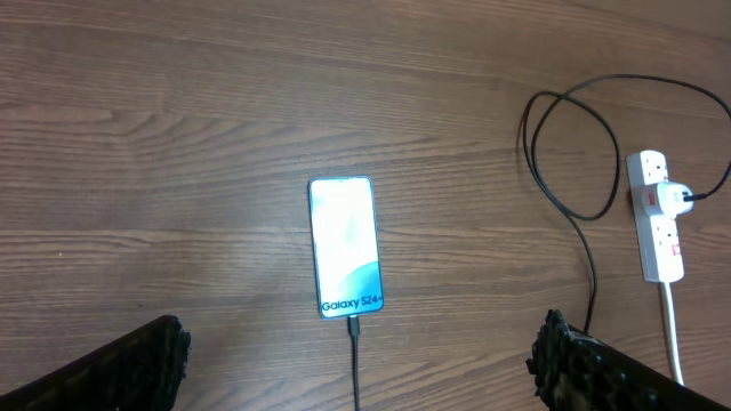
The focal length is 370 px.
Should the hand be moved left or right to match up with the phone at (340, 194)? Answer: Left
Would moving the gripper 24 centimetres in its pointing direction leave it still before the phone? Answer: Yes
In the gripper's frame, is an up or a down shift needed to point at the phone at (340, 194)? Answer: Down
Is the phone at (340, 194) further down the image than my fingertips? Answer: No
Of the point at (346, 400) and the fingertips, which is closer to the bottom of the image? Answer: The point at (346, 400)
